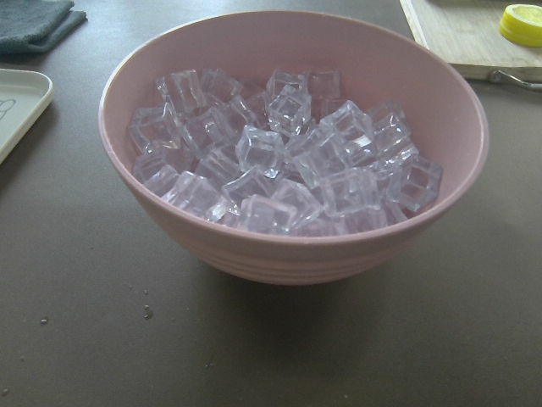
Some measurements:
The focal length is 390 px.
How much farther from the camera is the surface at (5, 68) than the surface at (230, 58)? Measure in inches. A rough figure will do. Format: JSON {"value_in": 3}
